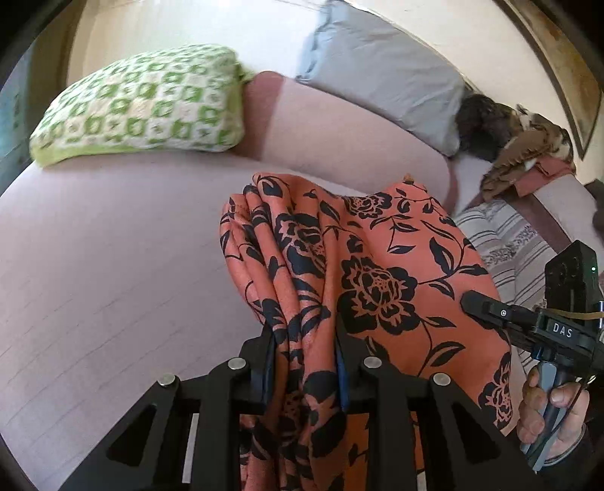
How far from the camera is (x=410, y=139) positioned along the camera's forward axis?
2.001 ft

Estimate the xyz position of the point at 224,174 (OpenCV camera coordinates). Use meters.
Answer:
(-0.153, -0.169, 0.425)

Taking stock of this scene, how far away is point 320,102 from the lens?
523 mm

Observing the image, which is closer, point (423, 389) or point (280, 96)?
point (423, 389)

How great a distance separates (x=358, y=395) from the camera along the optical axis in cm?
6.4

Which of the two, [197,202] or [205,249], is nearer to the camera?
[205,249]

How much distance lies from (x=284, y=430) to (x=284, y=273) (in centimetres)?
7.1

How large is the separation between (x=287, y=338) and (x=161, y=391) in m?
0.06

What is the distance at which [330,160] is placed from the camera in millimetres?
574

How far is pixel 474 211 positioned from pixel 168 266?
35.71 inches

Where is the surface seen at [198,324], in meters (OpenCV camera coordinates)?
(-0.100, 0.065, 0.206)

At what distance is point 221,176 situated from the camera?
1.365 ft

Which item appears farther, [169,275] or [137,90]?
[137,90]

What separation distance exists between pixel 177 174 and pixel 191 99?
15.7 cm

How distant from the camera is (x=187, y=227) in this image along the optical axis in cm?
29.7

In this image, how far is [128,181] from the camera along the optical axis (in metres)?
0.31

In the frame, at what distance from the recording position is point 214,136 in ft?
1.30

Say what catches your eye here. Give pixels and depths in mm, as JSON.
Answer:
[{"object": "pale pink quilted bed", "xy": [113, 264], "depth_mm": 211}]
